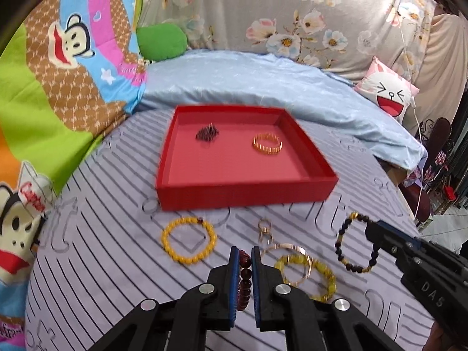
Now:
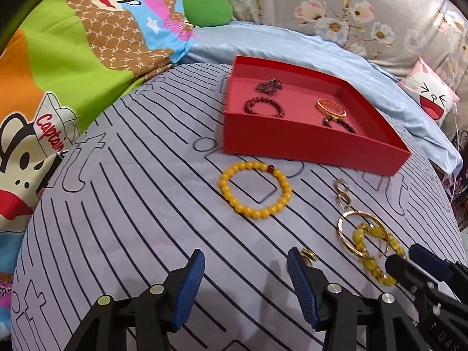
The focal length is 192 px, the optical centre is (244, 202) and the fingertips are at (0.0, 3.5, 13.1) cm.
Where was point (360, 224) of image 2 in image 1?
[281, 256]
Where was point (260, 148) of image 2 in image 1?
[192, 204]
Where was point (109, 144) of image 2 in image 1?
[80, 208]
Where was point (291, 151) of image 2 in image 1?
[219, 202]
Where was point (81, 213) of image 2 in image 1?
[70, 268]
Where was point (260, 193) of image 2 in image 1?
[192, 243]
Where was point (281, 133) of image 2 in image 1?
[206, 193]
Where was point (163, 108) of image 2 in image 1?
[118, 171]
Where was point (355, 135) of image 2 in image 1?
[276, 180]
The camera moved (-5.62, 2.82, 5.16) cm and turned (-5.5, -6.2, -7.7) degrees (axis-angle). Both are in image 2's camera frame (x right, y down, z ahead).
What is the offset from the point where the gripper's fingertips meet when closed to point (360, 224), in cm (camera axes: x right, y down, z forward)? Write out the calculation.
In image 1: (281, 256)
Lens distortion: too large to triangulate
Estimated depth ≈ 16.9 cm
Right of the camera ≈ 11.8 cm
Down from the camera ≈ 2.3 cm
Offset = (right, down, depth) - fingertips = (11.8, 2.3, 16.9) - (0.0, 3.5, 13.1) = (11.8, -1.2, 3.8) cm
Is that point where the fingertips would close? no
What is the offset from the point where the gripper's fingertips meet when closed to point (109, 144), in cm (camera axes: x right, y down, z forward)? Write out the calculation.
In image 1: (80, 208)
Lens distortion: too large to triangulate
Estimated depth ≈ 18.3 cm
Right of the camera ≈ -16.6 cm
Down from the camera ≈ -7.1 cm
Offset = (right, down, depth) - fingertips = (-16.6, -7.1, 18.3) - (0.0, 3.5, 13.1) = (-16.6, -10.6, 5.2) cm
Is that point where the fingertips would close? no
